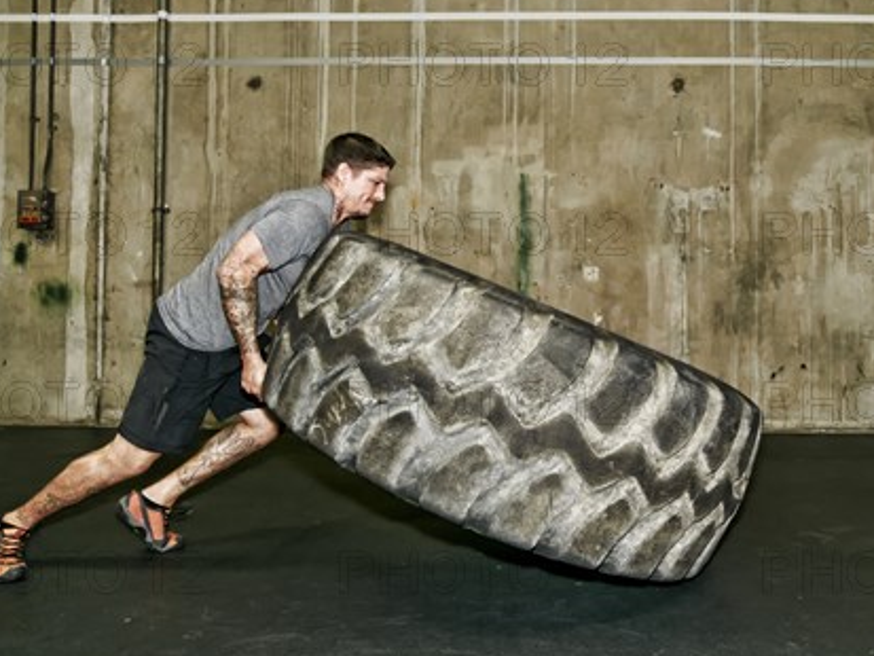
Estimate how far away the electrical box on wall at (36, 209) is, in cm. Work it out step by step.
Endpoints: (38, 189), (38, 235)
Actual span ~ 23.5 cm
Apparent span = 235 - 189 = 46 px
Focal length ~ 740 px
Distance from the camera = focal length * actual span / apparent span = 740 * 23.5 / 46 = 378.0 cm
